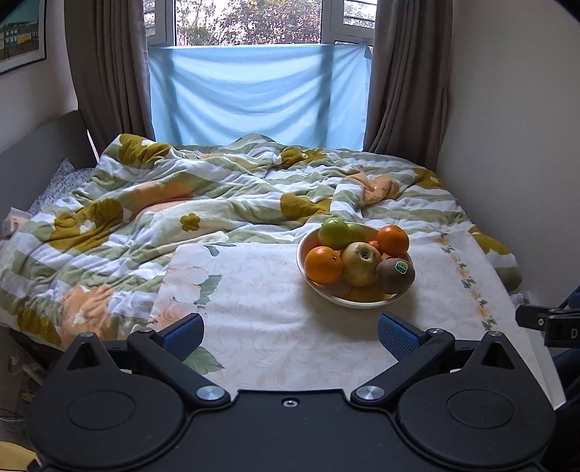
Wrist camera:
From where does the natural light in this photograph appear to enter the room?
Natural light appears to enter through the window at the back of the room.

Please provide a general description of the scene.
The scene shows a bedroom in which a round bowl of assorted produce rests on a bed with patterned bedding. Behind the bed, dark curtains flank a window whose lower part is covered by blue fabric. Black gripper fingers extend into view from the bottom of the image.

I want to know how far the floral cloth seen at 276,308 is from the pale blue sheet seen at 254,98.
1.37 meters

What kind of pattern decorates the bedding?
The bedding bears a botanical pattern of leaves and flowers on a pale background.

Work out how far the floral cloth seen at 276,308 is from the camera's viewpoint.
0.39 meters

